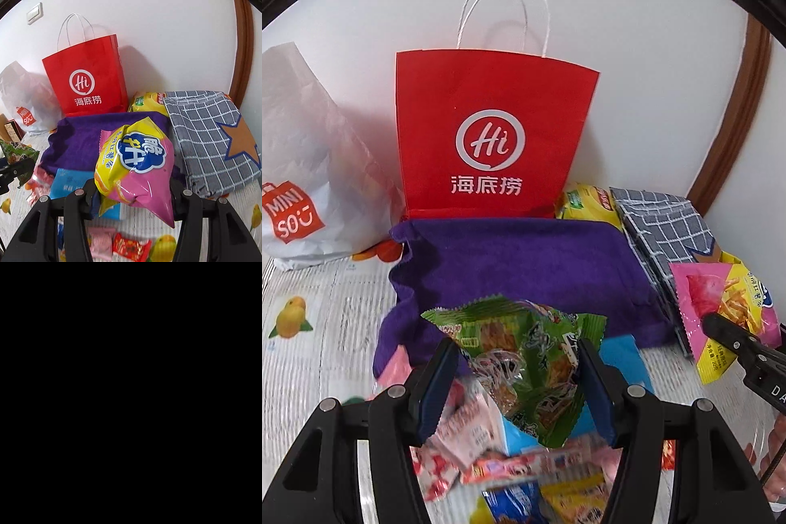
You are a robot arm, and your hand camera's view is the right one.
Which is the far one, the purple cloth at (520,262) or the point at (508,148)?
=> The purple cloth at (520,262).
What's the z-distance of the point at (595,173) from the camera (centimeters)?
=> 48.1 centimeters.
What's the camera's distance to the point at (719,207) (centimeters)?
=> 51.0 centimeters.
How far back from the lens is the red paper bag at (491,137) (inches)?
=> 10.7 inches.
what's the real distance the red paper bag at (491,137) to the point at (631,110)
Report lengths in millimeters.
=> 310 millimeters.
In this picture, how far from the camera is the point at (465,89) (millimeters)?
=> 218 millimeters.
